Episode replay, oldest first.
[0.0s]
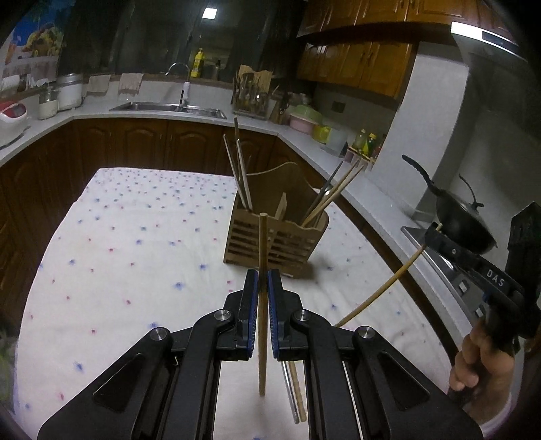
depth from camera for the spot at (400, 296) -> 15.4 inches
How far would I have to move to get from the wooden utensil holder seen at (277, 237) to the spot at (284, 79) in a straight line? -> 75.8 inches
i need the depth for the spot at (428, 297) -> 14.6 inches
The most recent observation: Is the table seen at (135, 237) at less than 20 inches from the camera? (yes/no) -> yes
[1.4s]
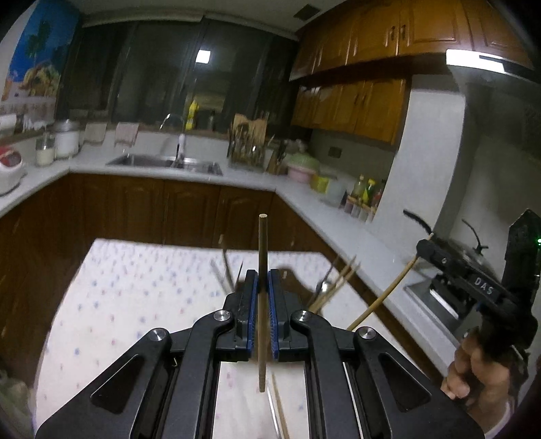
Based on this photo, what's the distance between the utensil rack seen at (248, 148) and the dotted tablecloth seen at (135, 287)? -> 53.3 inches
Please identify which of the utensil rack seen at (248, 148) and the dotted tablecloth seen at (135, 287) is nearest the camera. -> the dotted tablecloth
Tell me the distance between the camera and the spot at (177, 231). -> 50.2 inches
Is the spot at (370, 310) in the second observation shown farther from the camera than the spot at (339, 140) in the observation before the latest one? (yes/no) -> no
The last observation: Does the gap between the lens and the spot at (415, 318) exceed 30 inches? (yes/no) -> no
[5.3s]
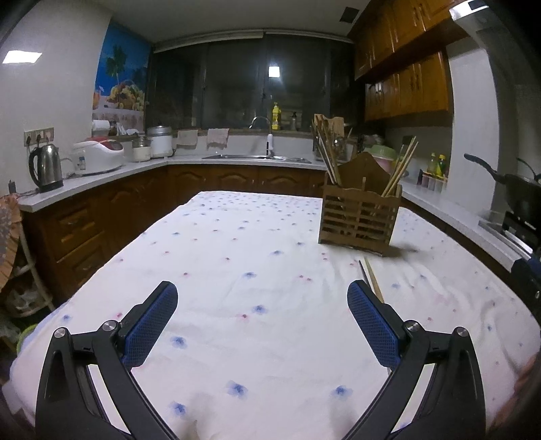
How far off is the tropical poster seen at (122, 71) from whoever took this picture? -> 50.3 inches
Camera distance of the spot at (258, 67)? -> 67.7 inches
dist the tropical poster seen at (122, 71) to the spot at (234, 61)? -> 46.3 inches
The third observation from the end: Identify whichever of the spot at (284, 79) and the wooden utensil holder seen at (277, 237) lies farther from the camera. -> the spot at (284, 79)
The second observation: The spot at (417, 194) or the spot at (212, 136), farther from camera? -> the spot at (212, 136)
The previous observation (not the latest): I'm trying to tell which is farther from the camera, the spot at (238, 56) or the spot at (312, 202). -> the spot at (238, 56)
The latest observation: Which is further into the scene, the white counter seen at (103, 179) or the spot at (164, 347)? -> the white counter seen at (103, 179)
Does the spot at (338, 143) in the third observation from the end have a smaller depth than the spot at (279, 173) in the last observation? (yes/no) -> yes
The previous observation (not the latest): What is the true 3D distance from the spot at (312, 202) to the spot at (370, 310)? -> 41.8 inches
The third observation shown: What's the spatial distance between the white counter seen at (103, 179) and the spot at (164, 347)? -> 39.2 inches
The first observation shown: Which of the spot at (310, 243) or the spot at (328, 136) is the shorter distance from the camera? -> the spot at (310, 243)
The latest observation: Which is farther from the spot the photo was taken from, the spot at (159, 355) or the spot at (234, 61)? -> the spot at (234, 61)
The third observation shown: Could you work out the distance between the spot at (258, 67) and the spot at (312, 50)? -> 24.2 inches
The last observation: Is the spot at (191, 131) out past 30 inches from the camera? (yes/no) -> yes
